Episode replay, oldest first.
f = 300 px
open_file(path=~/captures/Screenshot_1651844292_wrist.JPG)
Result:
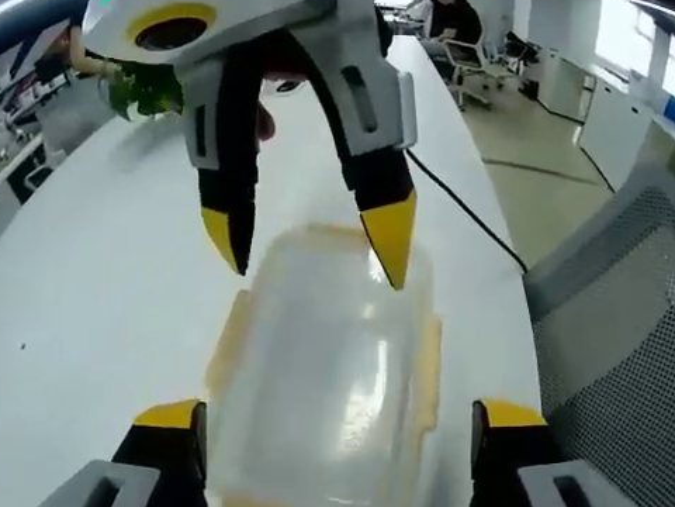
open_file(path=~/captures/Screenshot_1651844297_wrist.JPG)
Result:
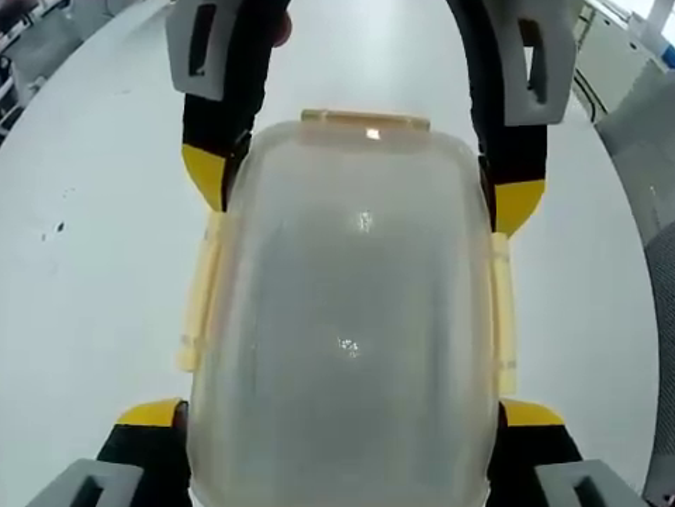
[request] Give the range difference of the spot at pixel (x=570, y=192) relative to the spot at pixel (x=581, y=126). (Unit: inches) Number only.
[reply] -1.6
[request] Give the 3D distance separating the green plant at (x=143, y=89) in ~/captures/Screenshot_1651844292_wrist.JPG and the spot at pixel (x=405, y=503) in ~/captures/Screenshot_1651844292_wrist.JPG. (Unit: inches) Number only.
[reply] 28.0
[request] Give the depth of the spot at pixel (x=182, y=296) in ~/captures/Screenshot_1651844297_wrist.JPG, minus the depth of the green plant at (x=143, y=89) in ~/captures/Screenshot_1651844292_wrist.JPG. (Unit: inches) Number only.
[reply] -10.2
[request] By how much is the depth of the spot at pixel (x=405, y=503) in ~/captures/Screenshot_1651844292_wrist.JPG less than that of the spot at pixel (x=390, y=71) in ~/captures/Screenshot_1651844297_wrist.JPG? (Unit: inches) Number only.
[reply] 4.6
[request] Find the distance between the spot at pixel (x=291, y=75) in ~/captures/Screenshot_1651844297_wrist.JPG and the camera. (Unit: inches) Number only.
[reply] 10.0
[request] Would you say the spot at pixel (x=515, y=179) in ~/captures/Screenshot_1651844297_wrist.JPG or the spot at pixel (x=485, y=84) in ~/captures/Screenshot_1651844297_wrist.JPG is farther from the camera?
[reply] spot at pixel (x=515, y=179) in ~/captures/Screenshot_1651844297_wrist.JPG
